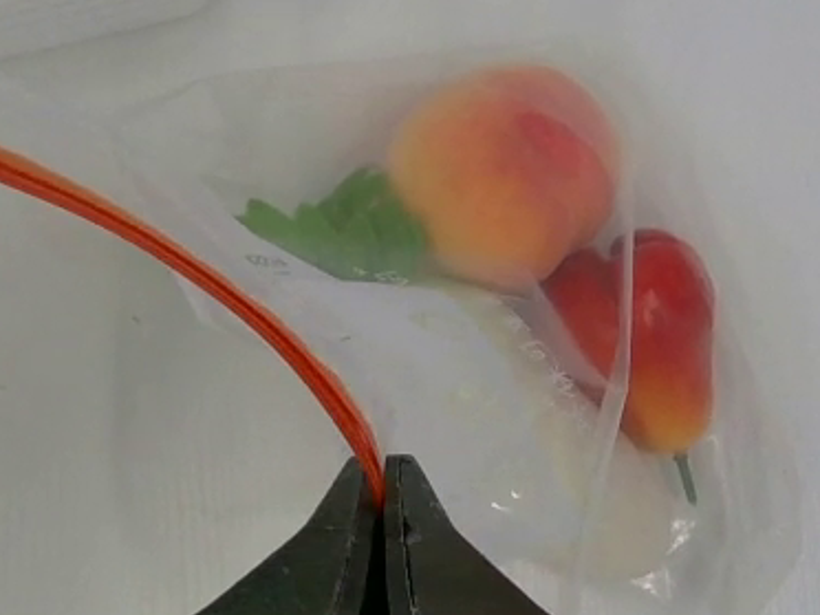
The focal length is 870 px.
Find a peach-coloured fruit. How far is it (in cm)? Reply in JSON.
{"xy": [503, 159], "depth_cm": 32.4}
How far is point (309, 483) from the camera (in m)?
0.32
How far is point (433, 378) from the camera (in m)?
0.32
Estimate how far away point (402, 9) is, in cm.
34.6
